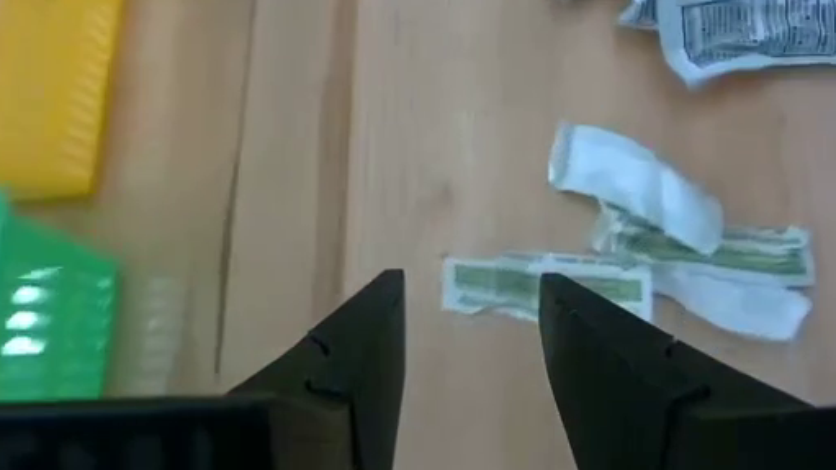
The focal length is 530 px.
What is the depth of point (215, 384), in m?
0.18
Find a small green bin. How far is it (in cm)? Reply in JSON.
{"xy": [7, 289], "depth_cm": 14.3}
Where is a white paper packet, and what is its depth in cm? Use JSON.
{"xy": [781, 25], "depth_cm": 15.2}
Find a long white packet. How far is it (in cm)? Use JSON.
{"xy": [604, 166], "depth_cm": 15.6}
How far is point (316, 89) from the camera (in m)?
0.20
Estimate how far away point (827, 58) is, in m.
0.15
